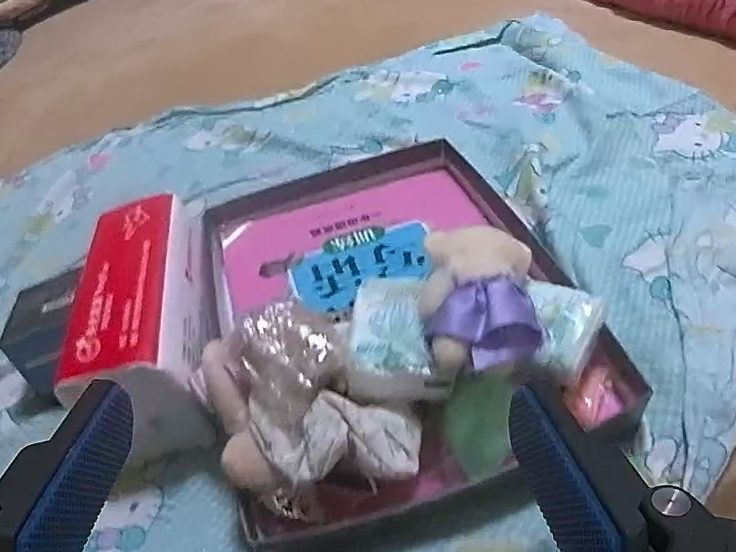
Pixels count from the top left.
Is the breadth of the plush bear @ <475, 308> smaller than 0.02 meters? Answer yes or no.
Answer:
No
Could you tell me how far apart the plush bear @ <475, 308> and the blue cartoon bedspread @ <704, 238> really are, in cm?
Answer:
23.4 centimeters
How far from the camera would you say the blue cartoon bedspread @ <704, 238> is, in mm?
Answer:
357 millimeters
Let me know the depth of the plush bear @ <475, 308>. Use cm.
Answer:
26.4 centimeters
